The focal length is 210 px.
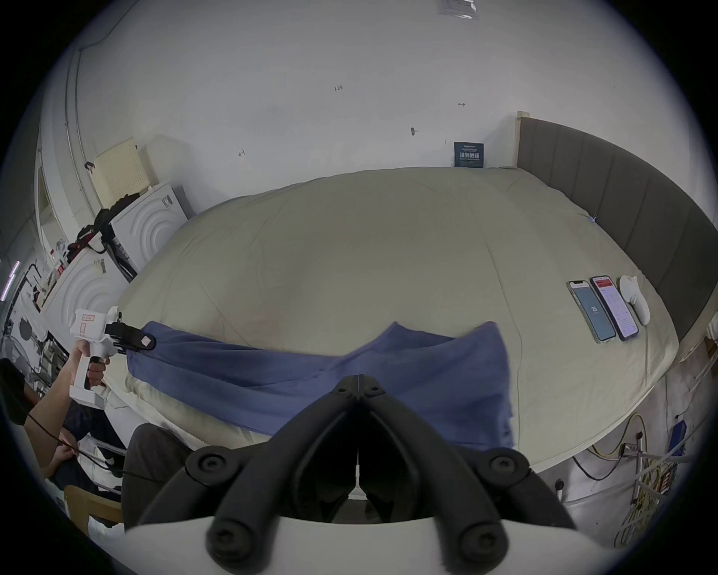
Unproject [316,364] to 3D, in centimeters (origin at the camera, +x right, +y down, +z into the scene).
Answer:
(-5.9, 10.6, 28.0)

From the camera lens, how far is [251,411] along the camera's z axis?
23.2 centimetres

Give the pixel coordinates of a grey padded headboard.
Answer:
[622,194]

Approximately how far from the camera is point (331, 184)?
2.816ft

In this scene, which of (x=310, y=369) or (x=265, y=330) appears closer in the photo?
(x=310, y=369)

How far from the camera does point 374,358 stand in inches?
10.68

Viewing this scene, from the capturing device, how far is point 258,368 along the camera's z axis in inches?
11.14

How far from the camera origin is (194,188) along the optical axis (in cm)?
112.2

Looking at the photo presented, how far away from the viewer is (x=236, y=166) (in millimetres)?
1035

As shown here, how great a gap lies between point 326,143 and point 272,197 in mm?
418

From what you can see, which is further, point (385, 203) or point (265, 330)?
point (385, 203)

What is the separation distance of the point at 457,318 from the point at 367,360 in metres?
0.15

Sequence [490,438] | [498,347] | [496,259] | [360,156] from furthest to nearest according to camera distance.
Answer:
1. [360,156]
2. [496,259]
3. [498,347]
4. [490,438]

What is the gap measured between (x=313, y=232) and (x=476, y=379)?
0.49 m

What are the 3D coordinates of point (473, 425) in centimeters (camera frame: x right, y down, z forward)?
(12.8, 15.4, 18.4)

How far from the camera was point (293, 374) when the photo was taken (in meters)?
0.27

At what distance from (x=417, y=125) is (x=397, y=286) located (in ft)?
3.21

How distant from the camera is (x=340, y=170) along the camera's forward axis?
1058 millimetres
